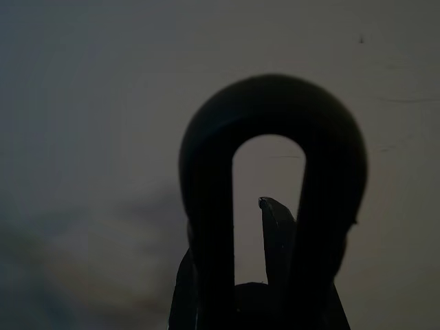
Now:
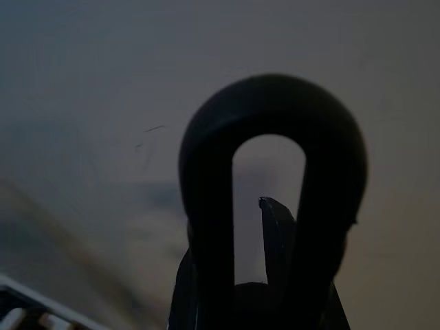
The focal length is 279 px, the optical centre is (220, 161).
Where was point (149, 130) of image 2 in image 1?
out of view
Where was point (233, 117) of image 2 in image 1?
on the gripper
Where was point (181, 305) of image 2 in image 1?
on the gripper
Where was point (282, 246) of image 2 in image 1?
on the gripper
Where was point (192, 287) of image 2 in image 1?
on the gripper
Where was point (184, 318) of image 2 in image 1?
on the gripper
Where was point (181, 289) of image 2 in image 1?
on the gripper
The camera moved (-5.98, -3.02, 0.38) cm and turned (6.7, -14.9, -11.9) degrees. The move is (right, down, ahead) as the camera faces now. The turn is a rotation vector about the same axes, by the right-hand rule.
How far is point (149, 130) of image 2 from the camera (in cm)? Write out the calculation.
In image 1: out of view, so can't triangulate
Depth by eye ≈ 22.6 cm
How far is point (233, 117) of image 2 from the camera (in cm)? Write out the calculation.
In image 1: it moves with the camera, so can't triangulate
Depth by eye ≈ 11.5 cm
